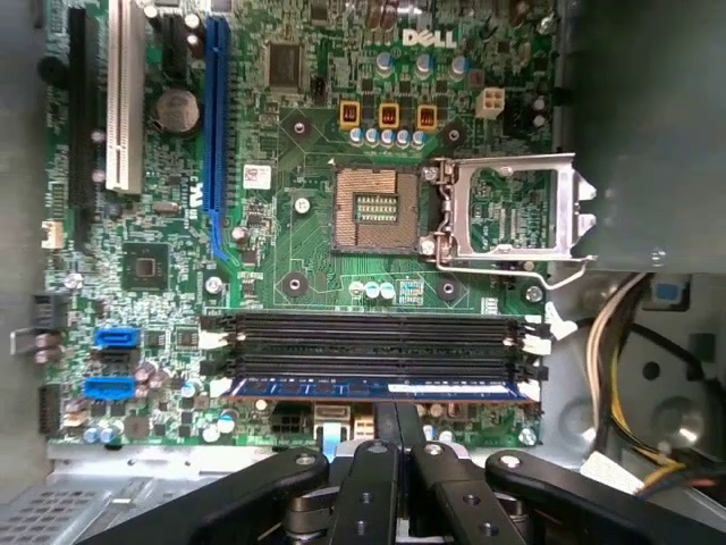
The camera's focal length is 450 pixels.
the ram @ (374,388) distance from viewpoint: 20.4cm.
the motherboard @ (283,260) depth value: 21.6cm.
viewer distance to pixel (397,380): 21.1cm.
the processor socket @ (372,212) observed depth: 21.7cm.
